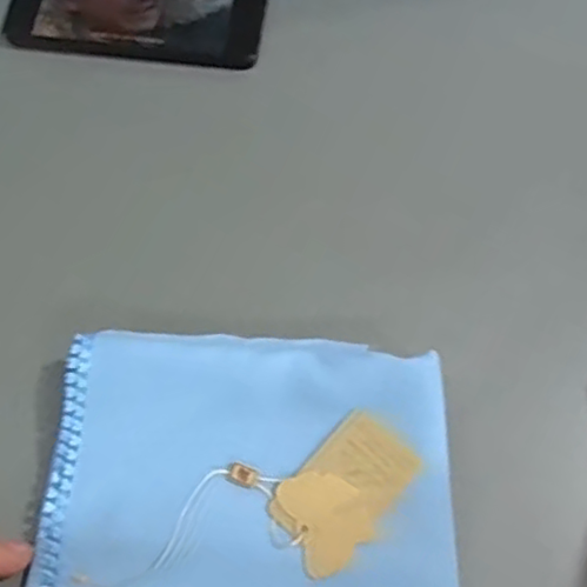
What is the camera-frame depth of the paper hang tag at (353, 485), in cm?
33.5
